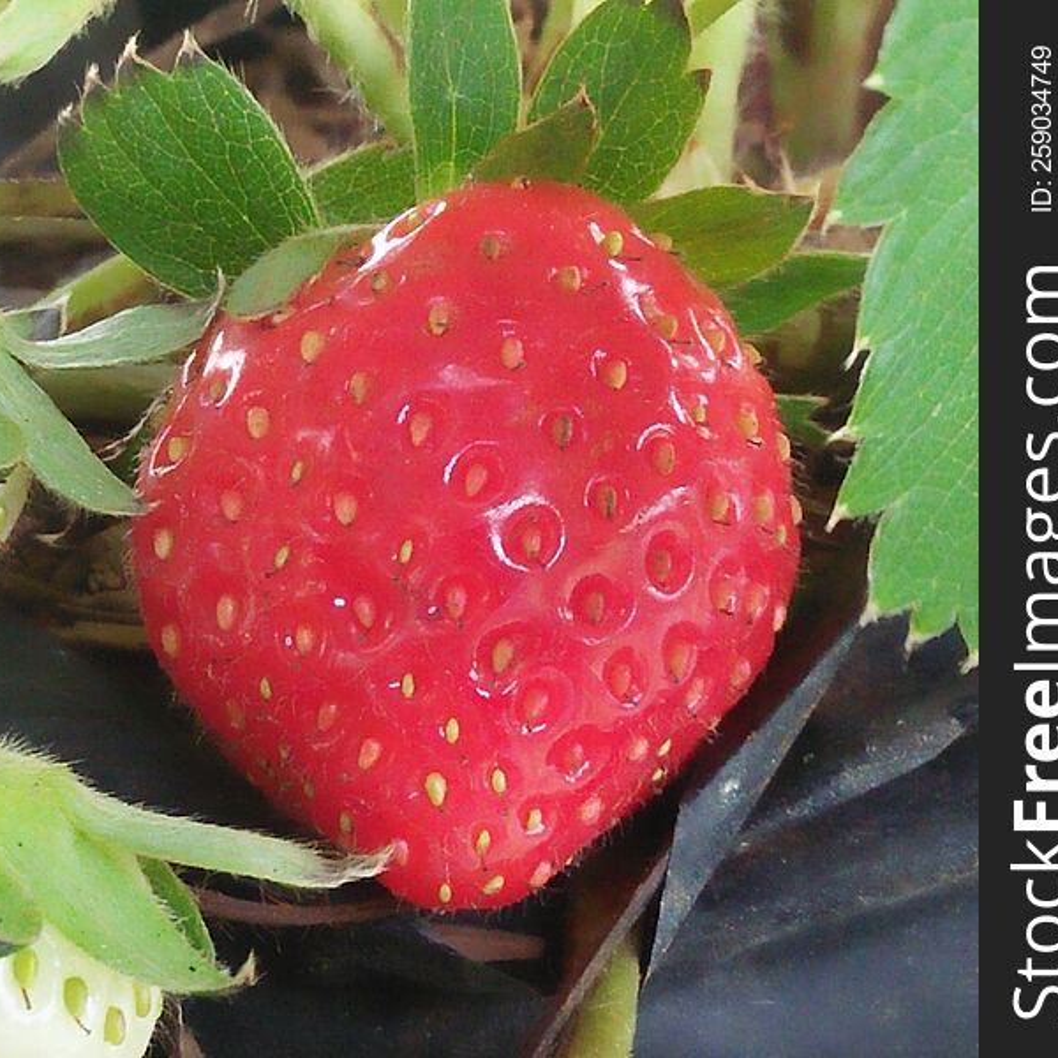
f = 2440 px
Input: How wide does the hand have to open to take the ripe red strawberry @ [473, 538]? [inches] Just the number.
Output: 1.3
Input: For my lab report, what is the width of the small green leaflet @ [184, 171]? [inches] Just the number.
Output: 0.4
Input: The small green leaflet @ [184, 171] — depth? [inches] Just the number.
Output: 5.2
